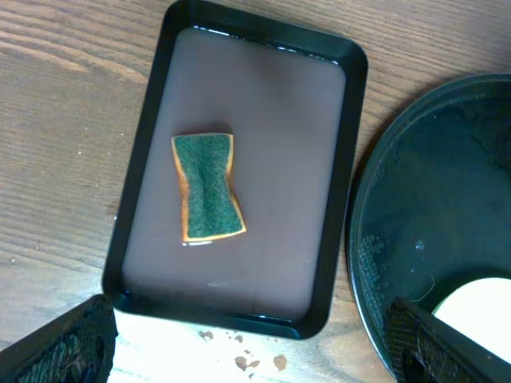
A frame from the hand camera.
Looking at the gripper, is the rectangular dark-brown tray at pixel <150, 138> off to its left or its right?
Answer: left
How far to the left or right of where the gripper is pointing is the black tray at pixel <440, 181>, in inches?
Answer: right 8 inches
How far away does the green sponge sit from the point where this was shot, in inches?
Answer: ~12 inches
